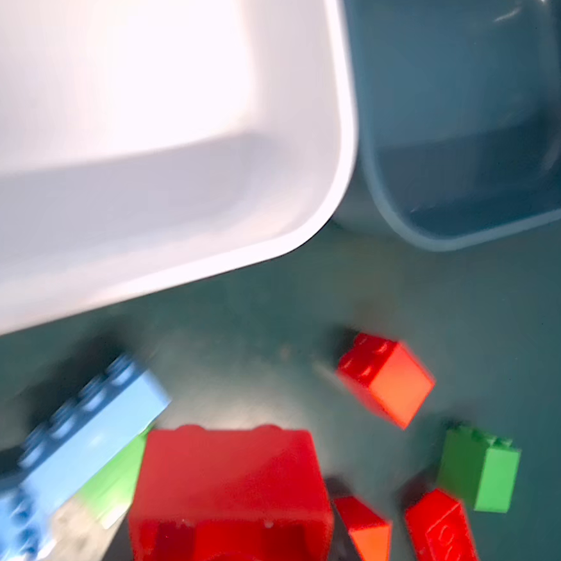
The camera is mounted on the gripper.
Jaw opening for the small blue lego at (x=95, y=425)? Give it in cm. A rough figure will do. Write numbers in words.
Three centimetres.
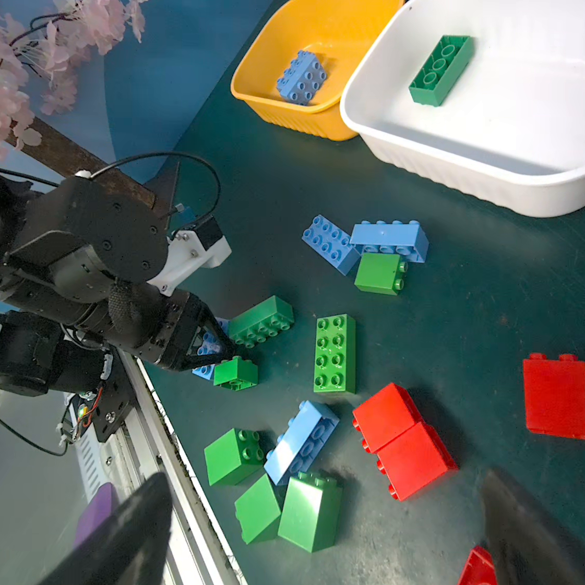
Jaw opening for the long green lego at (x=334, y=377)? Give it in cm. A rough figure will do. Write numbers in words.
Four centimetres.
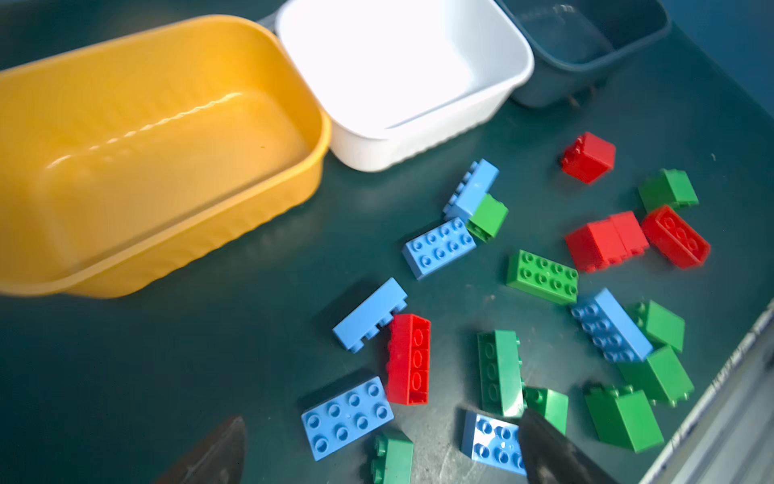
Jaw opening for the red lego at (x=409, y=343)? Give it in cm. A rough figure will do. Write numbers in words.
Three centimetres.
